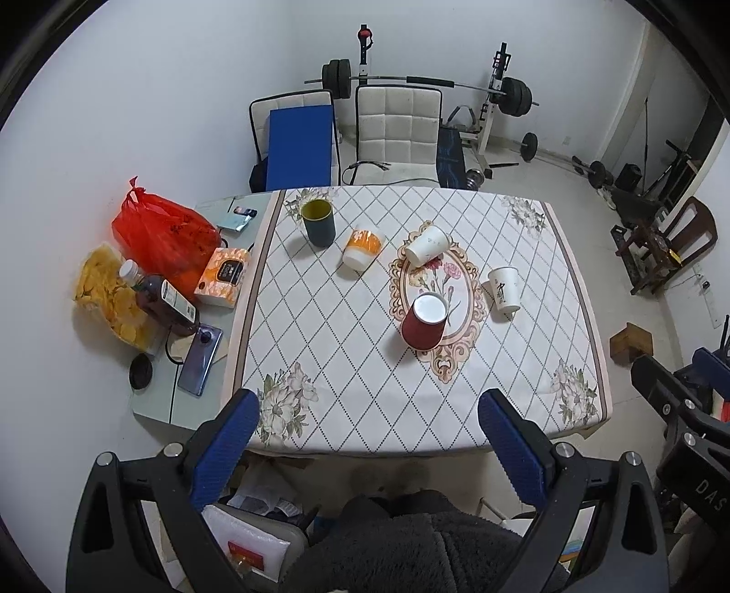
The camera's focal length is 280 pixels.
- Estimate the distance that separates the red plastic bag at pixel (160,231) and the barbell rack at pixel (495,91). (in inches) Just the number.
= 84.7
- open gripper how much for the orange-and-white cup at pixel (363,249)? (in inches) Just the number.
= 2.7
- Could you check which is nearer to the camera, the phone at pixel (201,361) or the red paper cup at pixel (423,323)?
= red paper cup
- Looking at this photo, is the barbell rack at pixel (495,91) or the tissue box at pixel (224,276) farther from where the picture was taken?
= barbell rack
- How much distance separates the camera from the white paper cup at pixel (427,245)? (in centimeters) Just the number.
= 58.1
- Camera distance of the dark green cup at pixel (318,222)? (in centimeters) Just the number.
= 57.1
